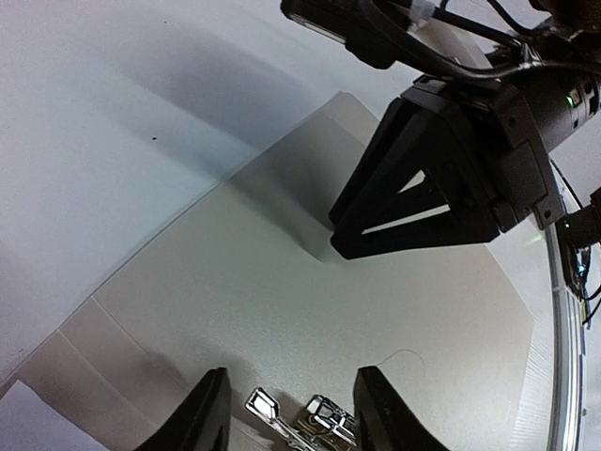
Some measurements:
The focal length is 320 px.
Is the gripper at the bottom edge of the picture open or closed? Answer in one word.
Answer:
Open
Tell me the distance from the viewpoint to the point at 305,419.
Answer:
About 5.1 inches.
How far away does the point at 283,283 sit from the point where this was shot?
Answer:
About 6.1 inches.
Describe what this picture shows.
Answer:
Two black fingers at the bottom edge are on either side of a small metallic object on a pale surface, while another black robot gripper with cables reaches in from the upper right.
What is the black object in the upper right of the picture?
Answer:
It is a robot gripper with black fingers, mounted on an arm with cables.
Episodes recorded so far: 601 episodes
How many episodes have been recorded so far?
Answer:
So far, 601 episodes have been recorded.
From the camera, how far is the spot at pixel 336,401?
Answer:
About 5.6 inches.
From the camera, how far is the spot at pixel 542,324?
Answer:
About 10.9 inches.
